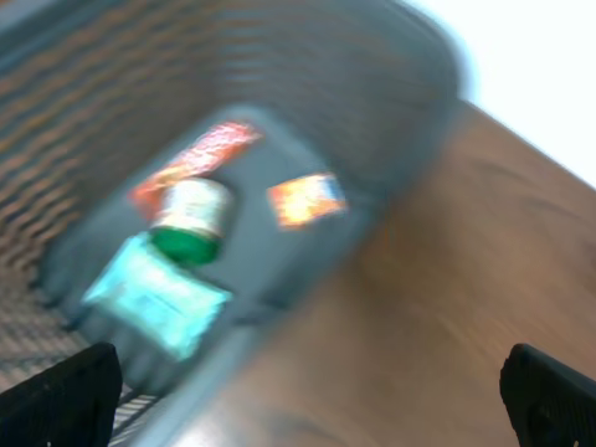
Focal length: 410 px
Q1. Please estimate how far the small orange packet at (306, 199) lies ahead of the gripper tips along its pointing axis. Measure in mm.
A1. 388

Q2. Test item: indicate whether the jar at (191, 221) is located left or right of the gripper.
A2. left

Q3. If we only count the gripper's forward direction, how far is the teal packet at (157, 298) from the fingertips? Measure in mm.
A3. 286

Q4. How far past the fingertips, in the pointing direction, is the jar at (191, 221)? Measure in mm.
A4. 318

Q5. Which direction and how far sideways to align the fingertips with the teal packet at (157, 298)? Measure in mm. Use signs: + is left.
A5. 165

